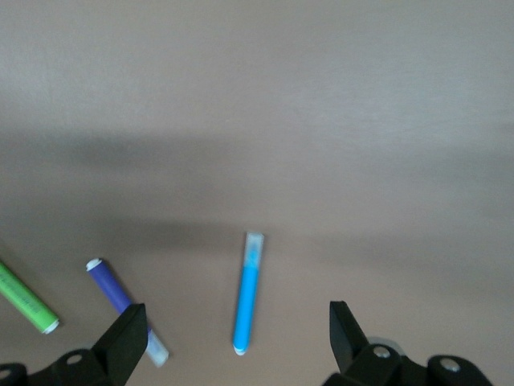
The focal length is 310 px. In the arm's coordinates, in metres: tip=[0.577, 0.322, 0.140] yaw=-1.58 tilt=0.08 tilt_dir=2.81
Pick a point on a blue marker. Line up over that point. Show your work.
Blue marker: pixel (254, 239)
Spot straight below the gripper: (250, 225)
Offset right in the image ≈ 0.004 m
Offset up in the image ≈ -0.013 m
Image right, in the arm's axes = (cos(yaw), sin(yaw)) = (cos(-1.58), sin(-1.58)) = (-0.009, -1.000)
Image up, in the arm's axes = (-sin(yaw), cos(yaw)) = (1.000, -0.009)
Move = offset right × image right + offset up × image up = 0.004 × (-0.009, -1.000) + (-0.013) × (1.000, -0.009) = (-0.013, -0.004) m
Target = tip + move = (0.577, 0.322) + (-0.013, -0.004) = (0.564, 0.318) m
Length of the move = √((-0.013)² + (-0.004)²) = 0.014 m
Lined up to begin with (within 0.02 m)? 0.014 < 0.02, so yes
